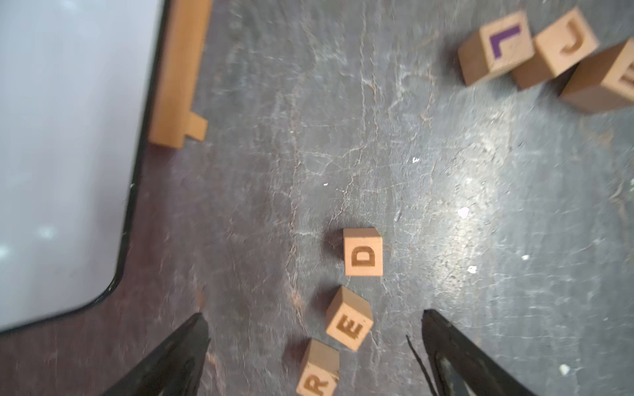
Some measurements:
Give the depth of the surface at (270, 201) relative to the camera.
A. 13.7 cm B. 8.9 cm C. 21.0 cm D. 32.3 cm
C.
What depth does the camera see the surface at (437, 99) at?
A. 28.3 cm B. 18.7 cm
B.
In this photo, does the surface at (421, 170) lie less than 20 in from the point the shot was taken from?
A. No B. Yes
B.
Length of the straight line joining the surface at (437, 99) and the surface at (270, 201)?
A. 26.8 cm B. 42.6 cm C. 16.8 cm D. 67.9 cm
C.
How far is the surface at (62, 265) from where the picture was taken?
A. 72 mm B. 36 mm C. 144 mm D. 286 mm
C.
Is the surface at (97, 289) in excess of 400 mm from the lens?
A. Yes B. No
B.
